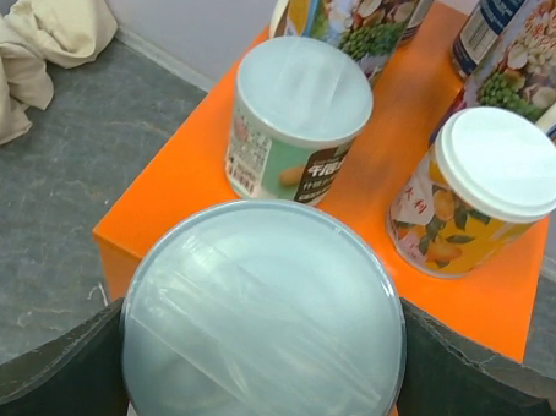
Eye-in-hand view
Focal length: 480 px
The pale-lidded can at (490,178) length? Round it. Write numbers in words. nine centimetres
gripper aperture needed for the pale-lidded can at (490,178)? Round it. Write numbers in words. six centimetres
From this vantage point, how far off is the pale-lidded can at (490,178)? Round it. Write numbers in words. twenty-two centimetres
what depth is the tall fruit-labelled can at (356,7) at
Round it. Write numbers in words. twenty-four centimetres
